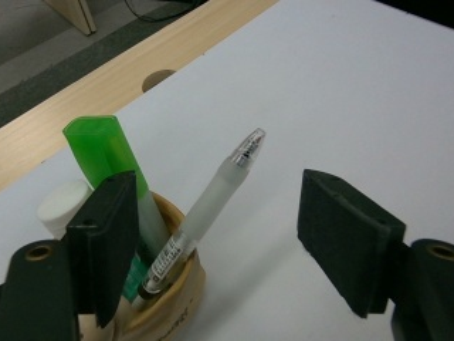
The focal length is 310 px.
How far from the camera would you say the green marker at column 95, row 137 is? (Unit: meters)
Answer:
0.121 meters
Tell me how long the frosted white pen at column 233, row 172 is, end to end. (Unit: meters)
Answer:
0.095 meters
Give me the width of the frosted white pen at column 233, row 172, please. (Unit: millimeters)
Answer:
11 millimeters
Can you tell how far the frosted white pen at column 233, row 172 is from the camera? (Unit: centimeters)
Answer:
12.5 centimeters
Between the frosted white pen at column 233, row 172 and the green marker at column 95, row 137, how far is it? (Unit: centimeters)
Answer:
5.6 centimeters
